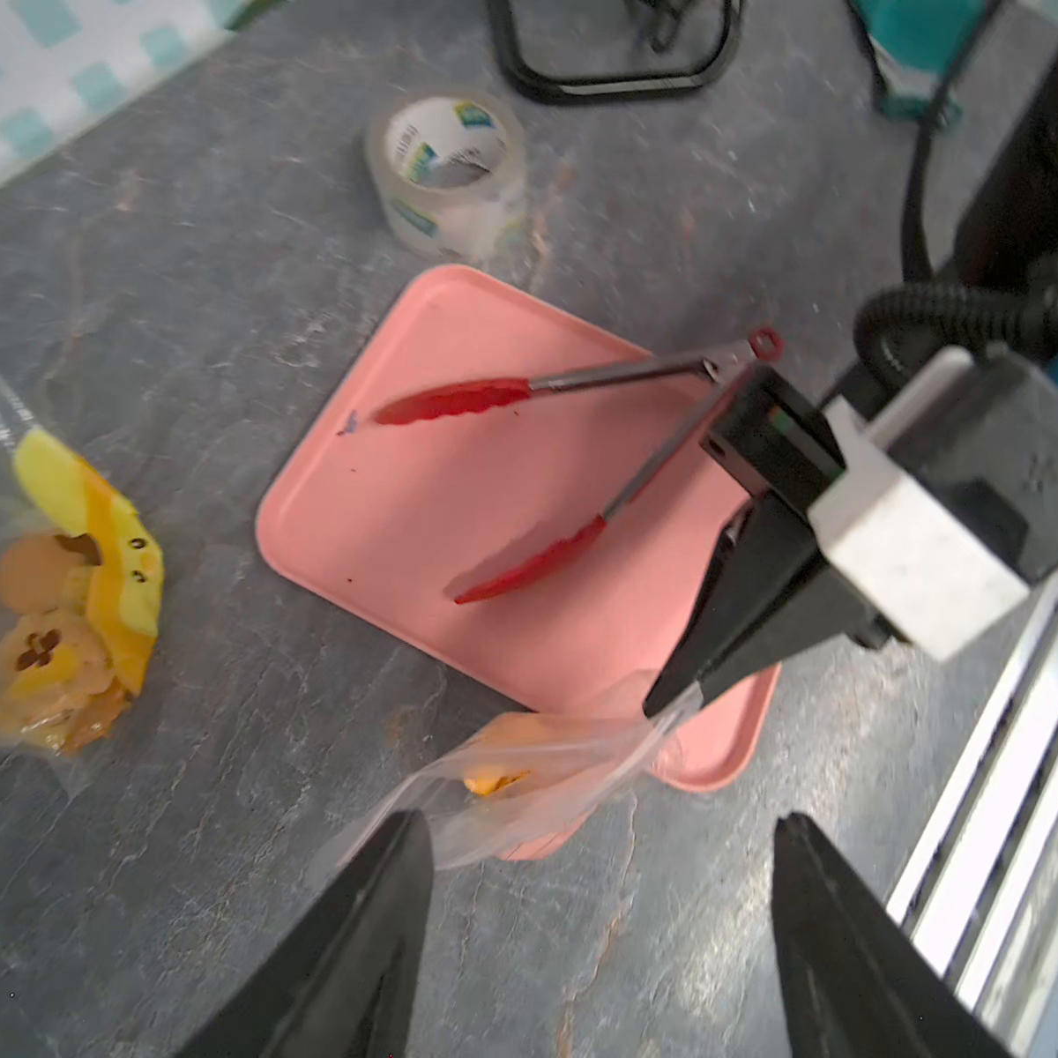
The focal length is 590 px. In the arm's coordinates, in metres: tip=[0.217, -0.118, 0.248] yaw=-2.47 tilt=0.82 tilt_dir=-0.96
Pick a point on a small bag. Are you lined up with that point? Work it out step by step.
Small bag: at (531, 778)
Spot straight below the gripper: (577, 796)
Offset right in the picture ≈ -0.015 m
Offset up in the picture ≈ 0.004 m
Picture right, in the arm's axes = (cos(yaw), sin(yaw)) = (cos(-2.47), sin(-2.47)) = (-0.783, -0.622)
Picture up, in the arm's axes = (-sin(yaw), cos(yaw)) = (0.622, -0.783)
Move = offset right × picture right + offset up × picture up = -0.015 × (-0.783, -0.622) + 0.004 × (0.622, -0.783) = (0.014, 0.006) m
Goal = tip + move = (0.217, -0.118) + (0.014, 0.006) = (0.231, -0.112) m
Length of the move = √(0.014² + 0.006²) = 0.015 m
Lined up (within 0.02 m)? 0.015 < 0.02, so yes
